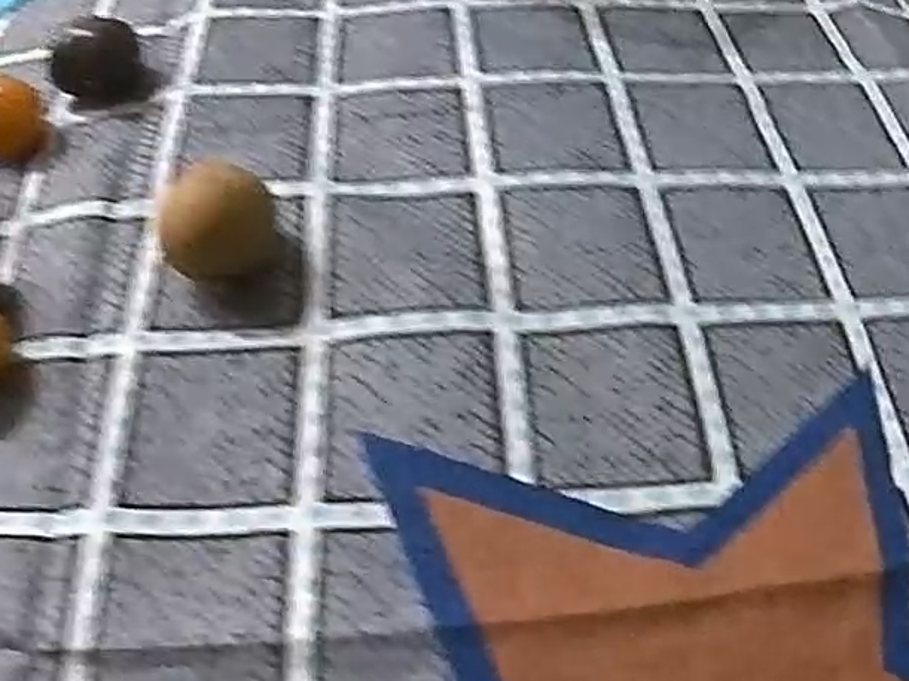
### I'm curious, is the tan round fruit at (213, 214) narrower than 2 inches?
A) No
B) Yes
B

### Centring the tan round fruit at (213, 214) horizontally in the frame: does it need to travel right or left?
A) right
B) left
A

